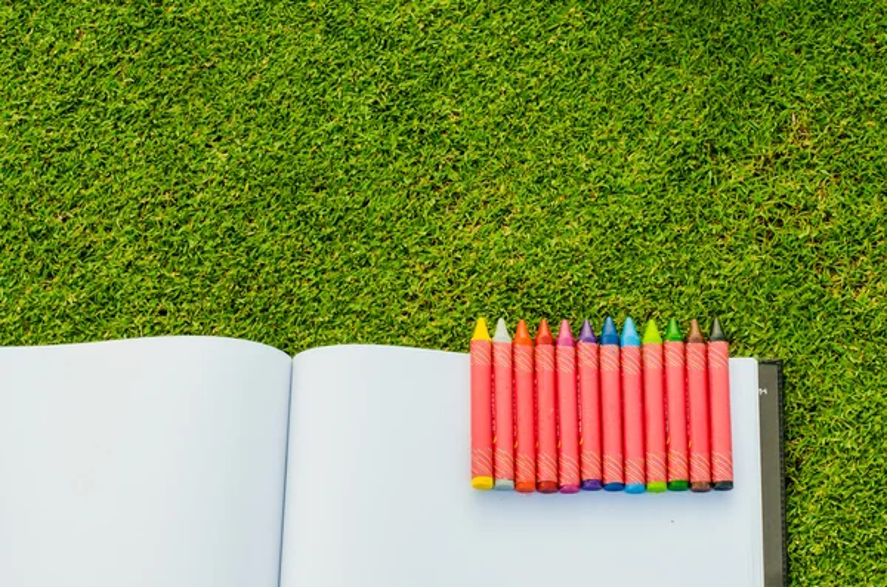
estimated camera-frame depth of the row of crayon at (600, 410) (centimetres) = 67.3
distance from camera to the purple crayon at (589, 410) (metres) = 0.669
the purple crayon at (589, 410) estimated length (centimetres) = 8.8
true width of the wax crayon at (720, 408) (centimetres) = 0.9
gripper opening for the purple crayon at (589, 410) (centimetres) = 1.0
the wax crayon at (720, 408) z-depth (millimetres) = 666
